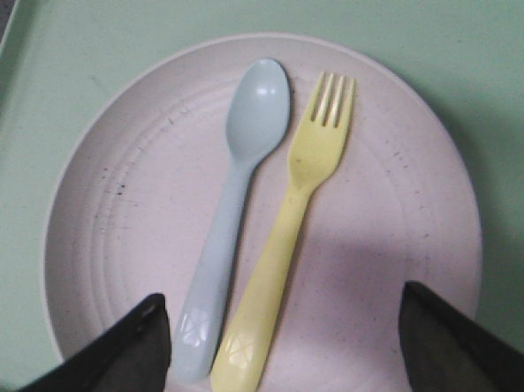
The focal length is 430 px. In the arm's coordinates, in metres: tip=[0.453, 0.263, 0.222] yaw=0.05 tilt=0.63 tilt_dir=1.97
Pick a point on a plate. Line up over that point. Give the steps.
Plate: at (393, 220)
Where the gripper would land: (339, 312)
Error right in the image ≈ 0.027 m
Error up in the image ≈ 0.043 m
Image right, in the arm's axes = (cos(yaw), sin(yaw)) = (cos(0.05), sin(0.05)) = (0.999, 0.050)
Image up, in the arm's axes = (-sin(yaw), cos(yaw)) = (-0.050, 0.999)
Move = error right × image right + error up × image up = 0.027 × (0.999, 0.050) + 0.043 × (-0.050, 0.999) = (0.025, 0.044) m
Target = tip + move = (0.453, 0.263) + (0.025, 0.044) = (0.478, 0.307) m
Length of the move = √(0.025² + 0.044²) = 0.051 m
Lined up to begin with (within 0.02 m)? 0.051 ≥ 0.02, so no
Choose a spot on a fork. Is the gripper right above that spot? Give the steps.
Fork: at (319, 141)
Where the gripper would land: (339, 312)
Error right in the image ≈ -0.004 m
Error up in the image ≈ 0.081 m
Image right, in the arm's axes = (cos(yaw), sin(yaw)) = (cos(0.05), sin(0.05)) = (0.999, 0.050)
Image up, in the arm's axes = (-sin(yaw), cos(yaw)) = (-0.050, 0.999)
Move = error right × image right + error up × image up = -0.004 × (0.999, 0.050) + 0.081 × (-0.050, 0.999) = (-0.008, 0.081) m
Target = tip + move = (0.453, 0.263) + (-0.008, 0.081) = (0.445, 0.344) m
Length of the move = √((-0.008)² + 0.081²) = 0.081 m
Lined up (within 0.02 m)? 0.081 ≥ 0.02, so no
